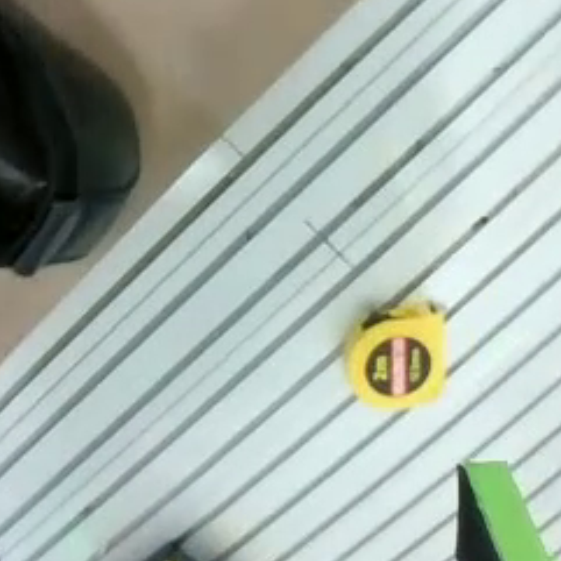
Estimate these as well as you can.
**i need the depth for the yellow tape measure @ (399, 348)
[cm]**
47.7 cm

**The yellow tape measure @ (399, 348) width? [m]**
0.058 m

